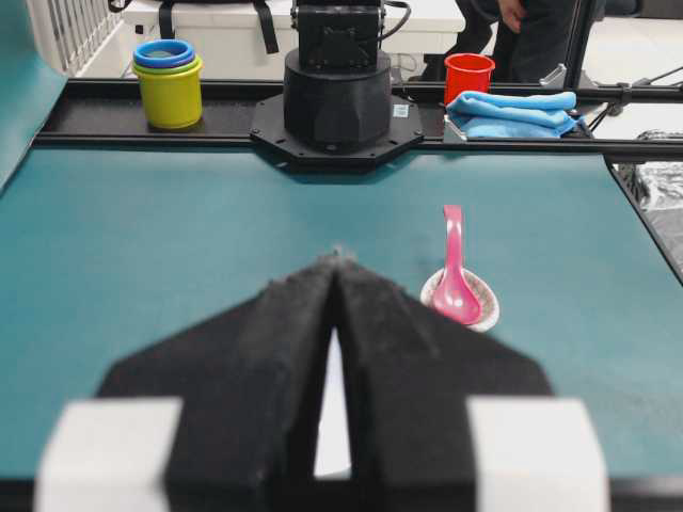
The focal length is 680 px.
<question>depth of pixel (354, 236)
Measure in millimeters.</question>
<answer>638mm</answer>
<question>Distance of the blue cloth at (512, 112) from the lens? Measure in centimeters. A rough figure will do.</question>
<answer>81cm</answer>
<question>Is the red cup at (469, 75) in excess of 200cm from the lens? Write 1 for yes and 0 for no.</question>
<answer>0</answer>
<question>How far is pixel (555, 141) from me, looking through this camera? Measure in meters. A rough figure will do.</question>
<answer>0.80m</answer>
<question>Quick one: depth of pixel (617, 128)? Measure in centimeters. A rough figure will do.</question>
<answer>98cm</answer>
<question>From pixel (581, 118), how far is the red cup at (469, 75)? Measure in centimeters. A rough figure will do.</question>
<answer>16cm</answer>
